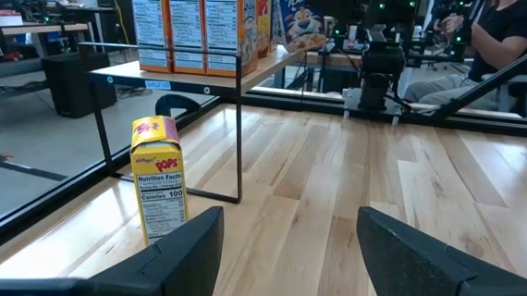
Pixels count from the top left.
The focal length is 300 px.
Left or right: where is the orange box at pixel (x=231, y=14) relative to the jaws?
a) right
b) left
b
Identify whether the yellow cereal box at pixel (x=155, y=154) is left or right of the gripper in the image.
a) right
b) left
b
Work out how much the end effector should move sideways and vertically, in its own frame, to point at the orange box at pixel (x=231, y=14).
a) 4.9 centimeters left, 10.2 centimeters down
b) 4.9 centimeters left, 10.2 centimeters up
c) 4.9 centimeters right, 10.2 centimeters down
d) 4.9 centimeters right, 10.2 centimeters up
b
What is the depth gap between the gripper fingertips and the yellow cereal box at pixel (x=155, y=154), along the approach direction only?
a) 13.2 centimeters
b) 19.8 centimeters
a
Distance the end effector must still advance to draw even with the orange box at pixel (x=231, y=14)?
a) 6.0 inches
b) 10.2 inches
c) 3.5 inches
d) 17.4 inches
b
